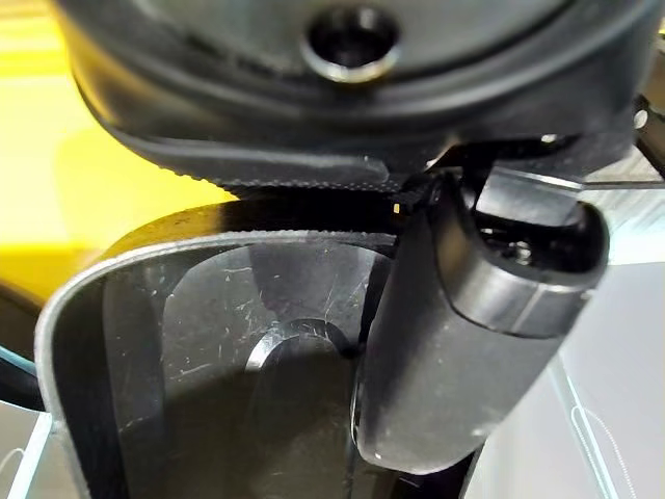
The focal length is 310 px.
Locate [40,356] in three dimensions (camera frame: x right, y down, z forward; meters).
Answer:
(-0.093, 0.028, 0.094)

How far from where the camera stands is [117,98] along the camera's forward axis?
4.9 centimetres

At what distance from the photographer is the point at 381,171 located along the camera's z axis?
2.38 inches

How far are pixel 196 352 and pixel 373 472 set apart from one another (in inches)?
4.33

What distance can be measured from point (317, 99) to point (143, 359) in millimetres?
132

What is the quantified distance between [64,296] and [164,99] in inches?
3.21

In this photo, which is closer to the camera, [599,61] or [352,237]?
[599,61]

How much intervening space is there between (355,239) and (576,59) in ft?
0.196

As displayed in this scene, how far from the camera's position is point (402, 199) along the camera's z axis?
92 mm

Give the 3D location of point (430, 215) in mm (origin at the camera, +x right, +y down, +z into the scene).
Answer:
(17, -10, 65)

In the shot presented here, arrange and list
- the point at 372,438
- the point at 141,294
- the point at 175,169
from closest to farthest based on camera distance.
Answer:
the point at 175,169, the point at 372,438, the point at 141,294

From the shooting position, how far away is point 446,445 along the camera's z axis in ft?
0.264

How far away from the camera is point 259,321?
133mm

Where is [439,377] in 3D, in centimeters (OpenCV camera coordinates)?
(1.9, 2.5, 6.6)

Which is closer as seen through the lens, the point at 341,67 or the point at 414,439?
the point at 341,67

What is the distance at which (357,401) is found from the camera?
104 millimetres

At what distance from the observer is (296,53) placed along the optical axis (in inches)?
1.73

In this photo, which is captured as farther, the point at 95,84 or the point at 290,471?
the point at 290,471

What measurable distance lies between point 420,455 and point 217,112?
0.093 meters

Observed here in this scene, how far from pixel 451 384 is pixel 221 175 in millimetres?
64

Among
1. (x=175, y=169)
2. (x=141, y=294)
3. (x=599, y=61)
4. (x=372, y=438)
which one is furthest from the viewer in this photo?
(x=141, y=294)

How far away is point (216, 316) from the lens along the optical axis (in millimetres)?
131

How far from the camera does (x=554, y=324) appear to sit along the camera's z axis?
0.055 m
